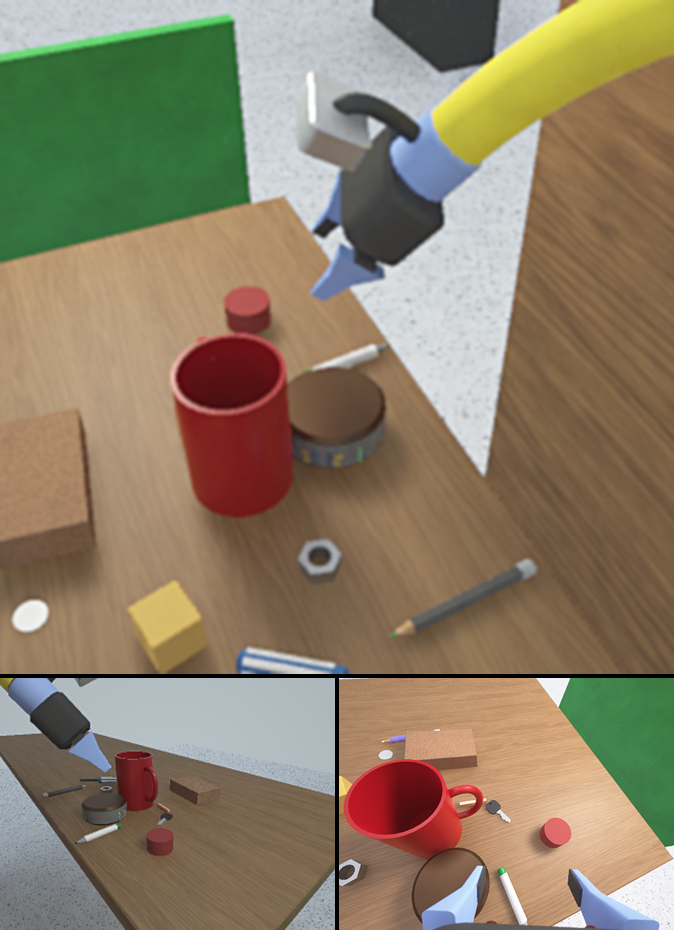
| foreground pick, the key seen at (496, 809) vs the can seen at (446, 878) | The can |
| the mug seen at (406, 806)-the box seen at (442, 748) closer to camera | The mug |
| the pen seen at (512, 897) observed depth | 8.0 inches |
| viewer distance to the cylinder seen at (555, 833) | 9.1 inches |
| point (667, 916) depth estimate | 41.6 inches |
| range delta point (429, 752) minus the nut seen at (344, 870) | 2.6 inches |
